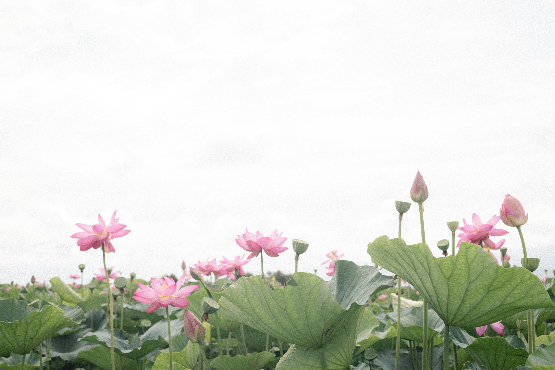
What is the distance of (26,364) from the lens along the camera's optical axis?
6.15ft

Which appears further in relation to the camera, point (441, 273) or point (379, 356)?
point (379, 356)

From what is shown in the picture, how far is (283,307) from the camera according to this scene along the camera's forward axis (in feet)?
3.28

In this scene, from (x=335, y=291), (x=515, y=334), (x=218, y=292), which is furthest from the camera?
(x=515, y=334)

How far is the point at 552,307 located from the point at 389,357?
0.81m

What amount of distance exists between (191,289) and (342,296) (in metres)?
0.51

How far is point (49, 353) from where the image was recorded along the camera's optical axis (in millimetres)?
2059

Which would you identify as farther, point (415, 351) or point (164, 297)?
point (415, 351)

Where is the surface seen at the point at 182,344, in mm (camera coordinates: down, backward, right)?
(771, -1819, -456)

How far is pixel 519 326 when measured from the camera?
4.89 feet

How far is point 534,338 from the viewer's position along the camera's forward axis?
3.92ft

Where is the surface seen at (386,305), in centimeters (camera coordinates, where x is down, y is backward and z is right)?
(99, -311, 89)

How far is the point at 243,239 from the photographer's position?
5.15ft

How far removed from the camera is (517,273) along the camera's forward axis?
2.86 feet

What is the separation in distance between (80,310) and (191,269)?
40.6 inches

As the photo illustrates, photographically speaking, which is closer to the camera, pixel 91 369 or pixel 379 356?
pixel 379 356

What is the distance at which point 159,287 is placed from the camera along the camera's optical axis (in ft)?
4.17

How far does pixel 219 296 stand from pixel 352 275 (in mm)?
599

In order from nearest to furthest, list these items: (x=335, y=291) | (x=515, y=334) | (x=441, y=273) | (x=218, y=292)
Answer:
(x=441, y=273) → (x=335, y=291) → (x=218, y=292) → (x=515, y=334)

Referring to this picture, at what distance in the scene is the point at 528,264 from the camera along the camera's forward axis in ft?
3.81

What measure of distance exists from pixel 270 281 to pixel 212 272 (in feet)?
2.47

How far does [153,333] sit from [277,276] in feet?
15.2

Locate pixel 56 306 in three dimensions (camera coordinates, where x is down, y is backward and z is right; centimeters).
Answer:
(50, -156, -91)
